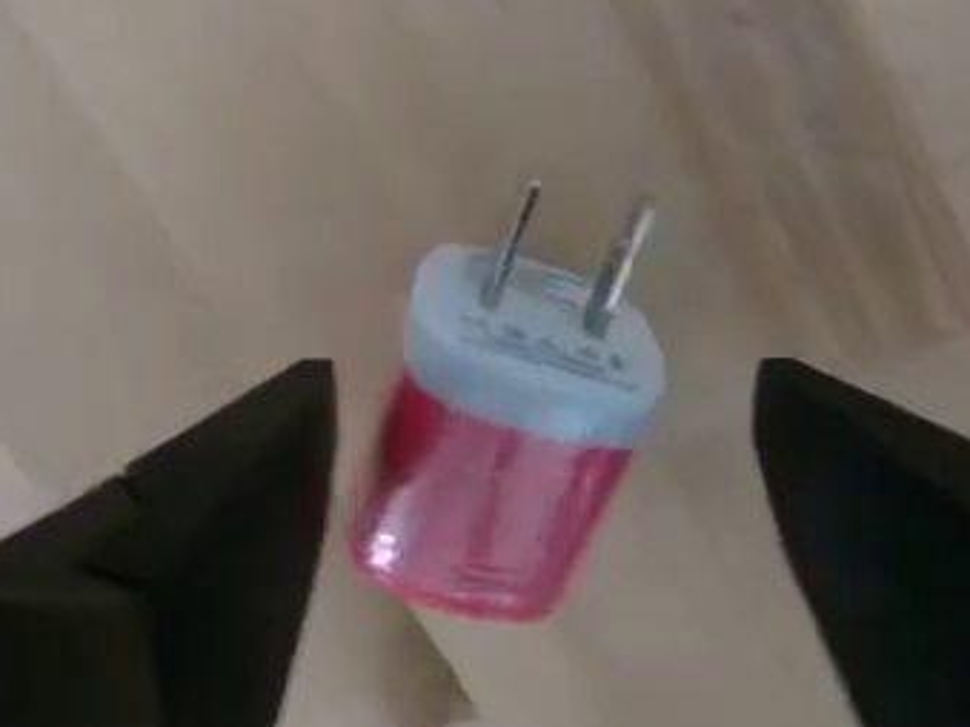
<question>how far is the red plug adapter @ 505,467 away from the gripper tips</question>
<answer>Close to 0.016 meters.</answer>
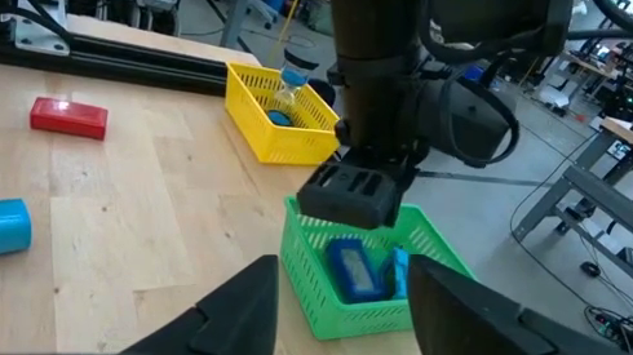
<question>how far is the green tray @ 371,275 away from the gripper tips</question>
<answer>Close to 0.264 meters.</answer>
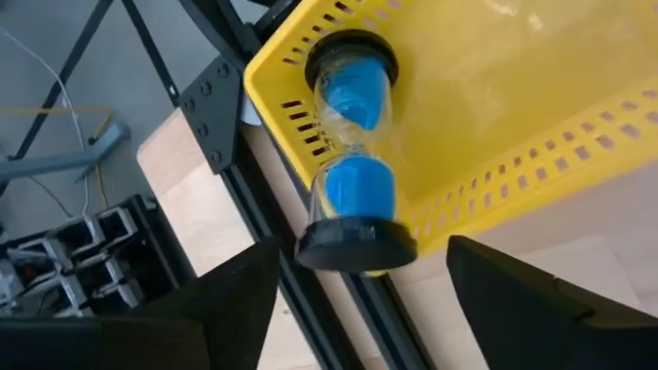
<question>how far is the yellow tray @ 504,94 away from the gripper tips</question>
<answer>Close to 0.103 meters.</answer>
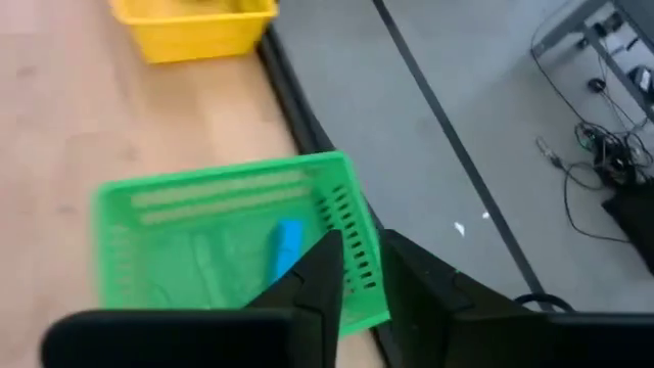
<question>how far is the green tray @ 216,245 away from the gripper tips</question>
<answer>Close to 0.140 meters.</answer>
